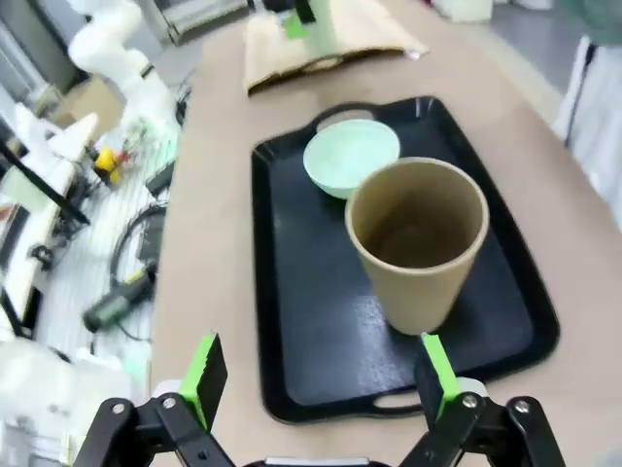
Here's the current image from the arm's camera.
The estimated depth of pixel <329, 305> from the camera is 36.4 cm.
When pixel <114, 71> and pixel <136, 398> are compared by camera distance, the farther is pixel <114, 71>.
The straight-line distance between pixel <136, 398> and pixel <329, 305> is 38.2 cm.
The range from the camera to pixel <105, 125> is 249.8 cm.
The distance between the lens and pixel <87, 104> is 228.5 cm.
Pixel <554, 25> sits 191.8 cm from the camera.
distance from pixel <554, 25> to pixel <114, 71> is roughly 299.8 cm
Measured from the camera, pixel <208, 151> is 57.1 cm away.
